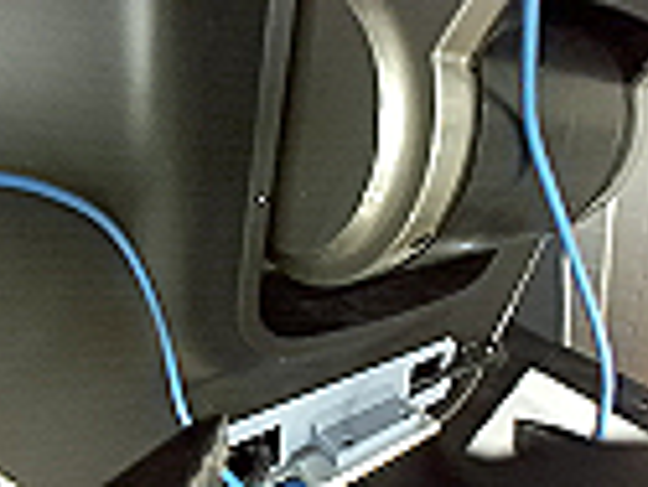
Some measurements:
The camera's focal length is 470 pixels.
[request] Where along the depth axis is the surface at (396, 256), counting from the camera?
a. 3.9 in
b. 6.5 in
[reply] b
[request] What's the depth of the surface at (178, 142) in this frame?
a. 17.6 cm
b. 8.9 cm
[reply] a
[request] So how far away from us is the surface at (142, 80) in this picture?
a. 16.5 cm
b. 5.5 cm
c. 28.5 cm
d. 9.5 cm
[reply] a
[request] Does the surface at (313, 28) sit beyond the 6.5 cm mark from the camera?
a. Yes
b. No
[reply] a
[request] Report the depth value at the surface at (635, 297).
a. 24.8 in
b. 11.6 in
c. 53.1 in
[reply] c
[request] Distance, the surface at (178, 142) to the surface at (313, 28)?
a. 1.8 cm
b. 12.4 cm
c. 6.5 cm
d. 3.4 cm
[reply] c
